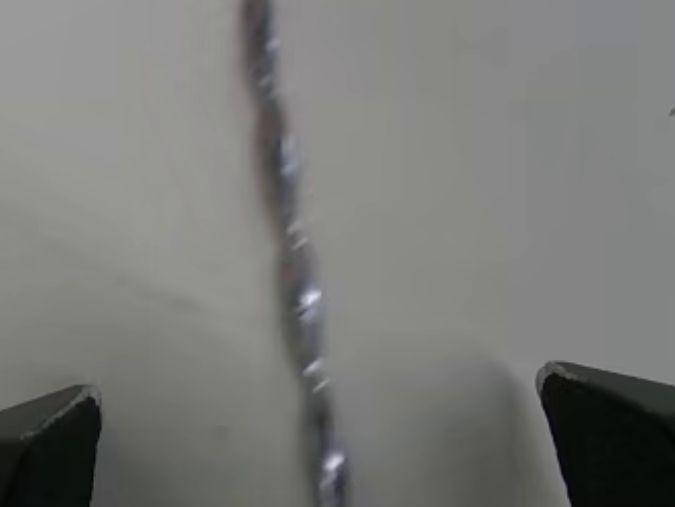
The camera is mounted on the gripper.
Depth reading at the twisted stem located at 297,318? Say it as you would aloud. Eleven centimetres.
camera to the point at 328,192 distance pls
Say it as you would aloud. Eleven centimetres.
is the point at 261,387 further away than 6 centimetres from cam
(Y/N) Y.
